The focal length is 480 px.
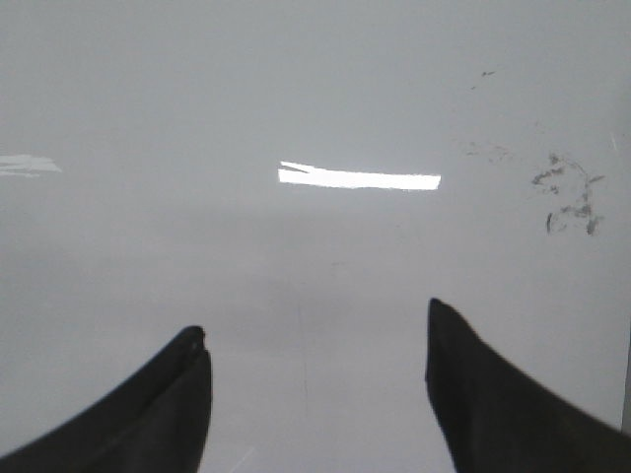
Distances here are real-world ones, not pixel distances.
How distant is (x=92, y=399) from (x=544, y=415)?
378 mm

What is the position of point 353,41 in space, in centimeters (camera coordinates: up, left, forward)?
(13.4, -3.0, 35.7)

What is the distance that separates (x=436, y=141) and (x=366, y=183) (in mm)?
60

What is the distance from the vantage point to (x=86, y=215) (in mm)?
369

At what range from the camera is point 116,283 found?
1.217 ft

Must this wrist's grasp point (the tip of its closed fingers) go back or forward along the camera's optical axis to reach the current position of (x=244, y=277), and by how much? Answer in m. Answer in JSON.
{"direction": "forward", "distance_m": 0.251}

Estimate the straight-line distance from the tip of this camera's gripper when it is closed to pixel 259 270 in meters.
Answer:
0.255

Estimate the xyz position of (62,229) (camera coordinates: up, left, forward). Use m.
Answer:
(-0.003, 0.189, 0.371)

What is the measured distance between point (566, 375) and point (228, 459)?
0.260 metres

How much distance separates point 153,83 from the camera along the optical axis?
0.363 m

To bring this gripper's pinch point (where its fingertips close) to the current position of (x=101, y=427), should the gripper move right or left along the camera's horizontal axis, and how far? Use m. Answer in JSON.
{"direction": "left", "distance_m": 0.035}

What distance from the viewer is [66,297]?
14.70 inches

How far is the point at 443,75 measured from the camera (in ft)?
1.175

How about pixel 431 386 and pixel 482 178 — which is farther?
pixel 482 178

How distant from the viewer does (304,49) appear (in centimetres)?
35.7

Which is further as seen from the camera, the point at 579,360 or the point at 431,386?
the point at 579,360

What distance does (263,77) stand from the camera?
1.182 feet

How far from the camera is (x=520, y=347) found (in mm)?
363

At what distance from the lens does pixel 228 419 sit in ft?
1.214

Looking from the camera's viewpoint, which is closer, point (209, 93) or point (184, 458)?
point (184, 458)

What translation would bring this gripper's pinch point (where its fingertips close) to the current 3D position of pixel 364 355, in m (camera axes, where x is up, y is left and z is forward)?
(-0.066, -0.036, 0.249)

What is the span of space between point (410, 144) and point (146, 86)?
0.660 ft

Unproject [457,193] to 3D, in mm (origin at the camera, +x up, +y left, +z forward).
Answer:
(23, -109, 363)

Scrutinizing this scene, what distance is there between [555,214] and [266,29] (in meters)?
0.253

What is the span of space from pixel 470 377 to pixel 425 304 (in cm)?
28.2
